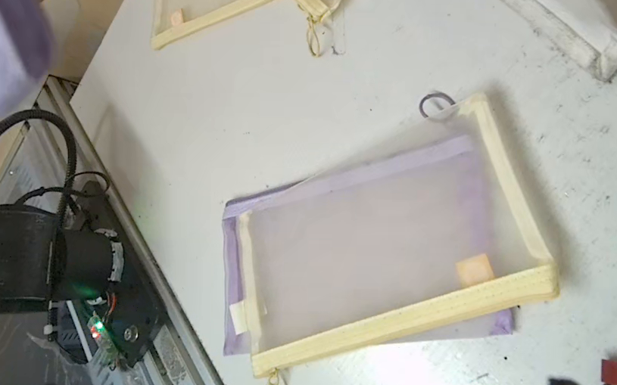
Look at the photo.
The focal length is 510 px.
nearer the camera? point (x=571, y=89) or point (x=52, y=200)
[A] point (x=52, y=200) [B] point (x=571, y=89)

[B]

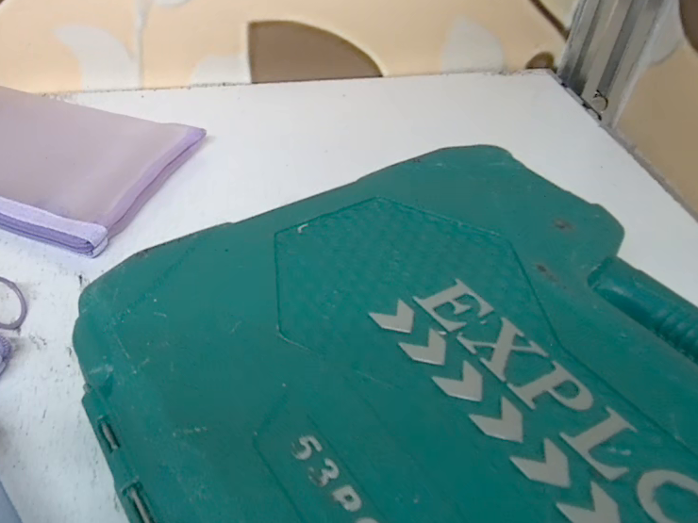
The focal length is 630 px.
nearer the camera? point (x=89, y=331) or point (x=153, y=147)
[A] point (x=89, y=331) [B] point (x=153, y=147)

[A]

